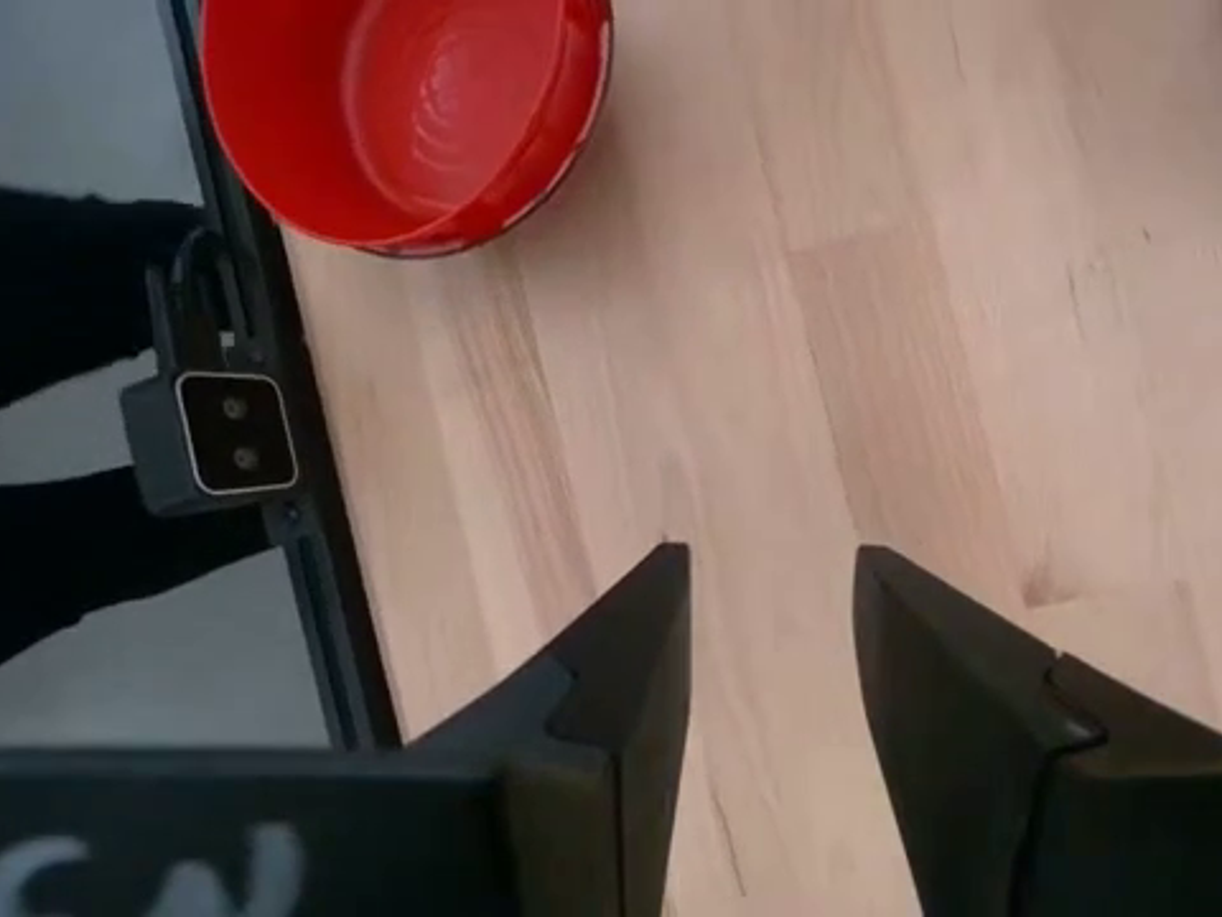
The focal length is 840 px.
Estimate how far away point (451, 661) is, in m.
0.318
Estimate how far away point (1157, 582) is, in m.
0.258
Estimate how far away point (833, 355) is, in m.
0.279
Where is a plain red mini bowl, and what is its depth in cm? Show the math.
Location: (406, 110)
Opposite edges: (217, 127), (589, 127)
Apparent size = 589 − 217 = 372 px
Physical size ≈ 11.3 cm
Depth = focal length × physical size / apparent size = 840 × 11.3 / 372 = 25.5 cm
